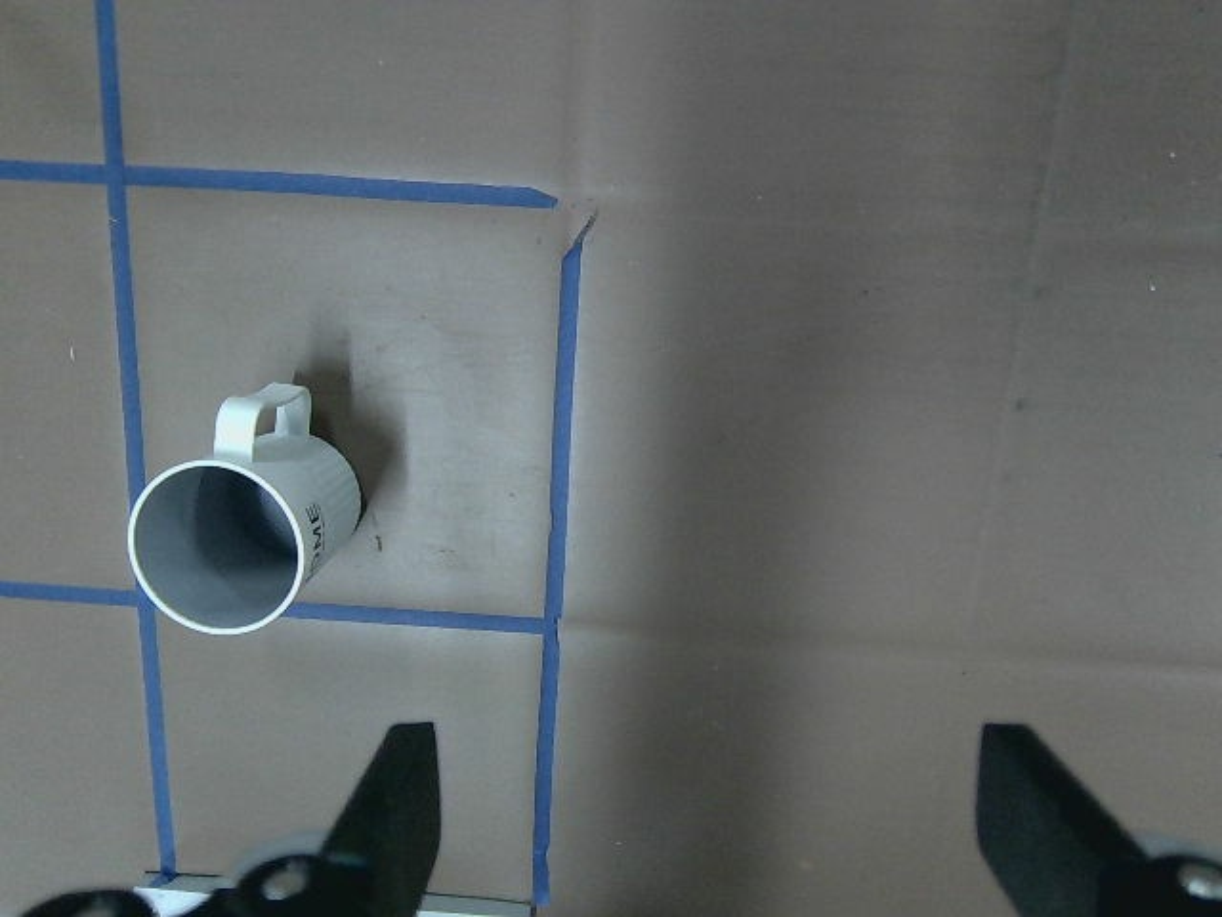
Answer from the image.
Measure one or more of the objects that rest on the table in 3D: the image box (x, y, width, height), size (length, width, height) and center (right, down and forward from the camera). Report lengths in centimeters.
white mug: [128, 384, 233, 250], [10.4, 8.4, 8.9], [-17.6, 2.4, 46.2] cm

